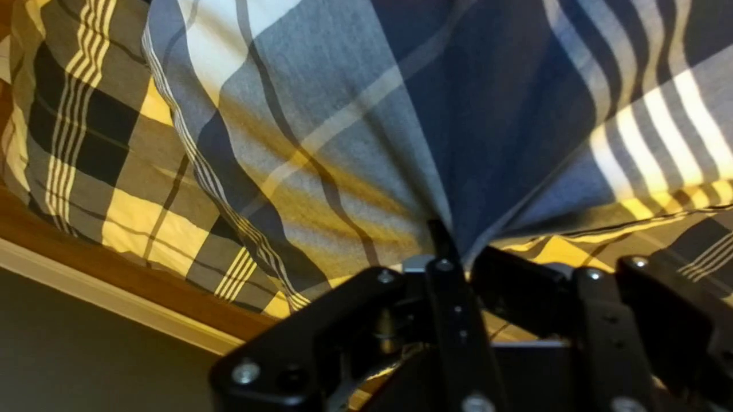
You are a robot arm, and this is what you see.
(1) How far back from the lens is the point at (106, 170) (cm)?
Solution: 64.4
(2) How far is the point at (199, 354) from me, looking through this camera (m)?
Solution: 1.847
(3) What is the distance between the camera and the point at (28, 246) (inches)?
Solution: 68.5
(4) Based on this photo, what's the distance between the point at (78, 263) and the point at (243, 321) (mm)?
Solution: 728
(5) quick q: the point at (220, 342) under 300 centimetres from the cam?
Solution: yes
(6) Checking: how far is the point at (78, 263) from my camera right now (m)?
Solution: 1.780
